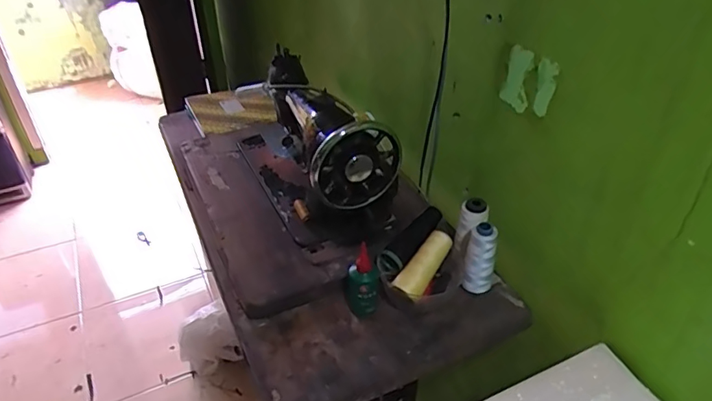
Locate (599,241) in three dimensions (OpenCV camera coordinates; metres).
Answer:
(0.317, 0.053, 0.674)

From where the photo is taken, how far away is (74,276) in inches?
88.33

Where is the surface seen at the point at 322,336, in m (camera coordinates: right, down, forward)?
(-0.047, 0.189, 0.722)

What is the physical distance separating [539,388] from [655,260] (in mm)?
202

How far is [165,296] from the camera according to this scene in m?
1.880

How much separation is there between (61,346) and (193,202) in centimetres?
103.2

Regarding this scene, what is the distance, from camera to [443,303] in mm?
737

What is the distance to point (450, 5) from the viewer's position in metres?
0.764

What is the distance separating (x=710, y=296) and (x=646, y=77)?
0.780ft

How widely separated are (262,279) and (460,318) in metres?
0.296

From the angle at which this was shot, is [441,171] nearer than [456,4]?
No

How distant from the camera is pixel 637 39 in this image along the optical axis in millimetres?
548

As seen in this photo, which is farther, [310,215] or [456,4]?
[310,215]

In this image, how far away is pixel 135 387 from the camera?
1521 millimetres

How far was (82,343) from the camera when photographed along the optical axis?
5.392ft

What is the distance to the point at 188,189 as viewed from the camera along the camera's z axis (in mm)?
974

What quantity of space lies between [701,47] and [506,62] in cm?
28.8

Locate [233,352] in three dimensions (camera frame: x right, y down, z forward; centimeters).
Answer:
(-35.7, 44.2, 150.7)

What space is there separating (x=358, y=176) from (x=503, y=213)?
26.2 cm

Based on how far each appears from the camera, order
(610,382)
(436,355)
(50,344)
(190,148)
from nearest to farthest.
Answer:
1. (610,382)
2. (436,355)
3. (190,148)
4. (50,344)

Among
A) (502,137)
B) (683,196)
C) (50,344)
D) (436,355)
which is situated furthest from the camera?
(50,344)

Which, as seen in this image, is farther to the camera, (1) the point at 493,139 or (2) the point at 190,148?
(2) the point at 190,148

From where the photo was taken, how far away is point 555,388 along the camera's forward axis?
621mm
